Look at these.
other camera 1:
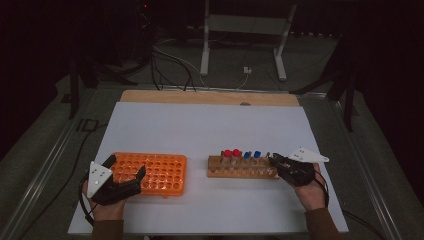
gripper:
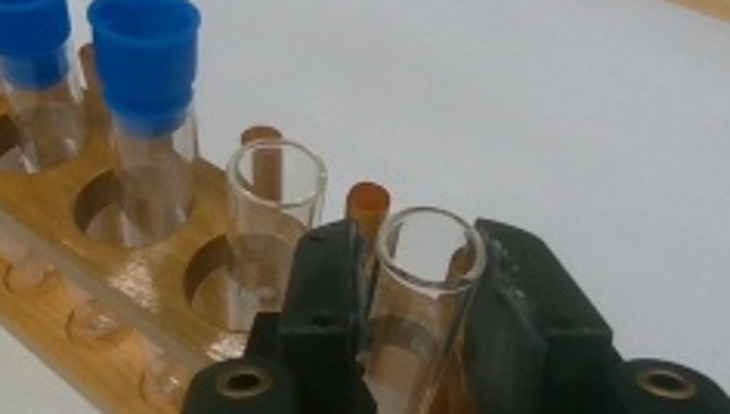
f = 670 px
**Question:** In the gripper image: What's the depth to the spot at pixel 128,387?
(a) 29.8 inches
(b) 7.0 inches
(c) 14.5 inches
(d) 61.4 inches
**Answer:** (b) 7.0 inches

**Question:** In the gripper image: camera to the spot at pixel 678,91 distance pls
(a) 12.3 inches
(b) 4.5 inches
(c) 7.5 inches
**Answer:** (a) 12.3 inches

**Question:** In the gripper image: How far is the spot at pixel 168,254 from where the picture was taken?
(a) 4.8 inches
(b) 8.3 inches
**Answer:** (a) 4.8 inches

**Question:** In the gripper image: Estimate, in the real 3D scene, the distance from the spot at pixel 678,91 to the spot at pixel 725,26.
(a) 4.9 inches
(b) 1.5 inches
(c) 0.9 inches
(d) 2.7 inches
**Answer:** (d) 2.7 inches

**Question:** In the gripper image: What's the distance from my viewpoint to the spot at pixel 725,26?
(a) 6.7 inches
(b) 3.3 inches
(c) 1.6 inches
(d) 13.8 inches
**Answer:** (d) 13.8 inches

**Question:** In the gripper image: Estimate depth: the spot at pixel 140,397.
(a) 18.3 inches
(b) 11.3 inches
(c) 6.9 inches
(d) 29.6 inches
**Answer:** (c) 6.9 inches

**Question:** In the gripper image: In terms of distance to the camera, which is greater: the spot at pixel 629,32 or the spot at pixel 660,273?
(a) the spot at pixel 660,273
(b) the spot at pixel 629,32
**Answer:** (b) the spot at pixel 629,32

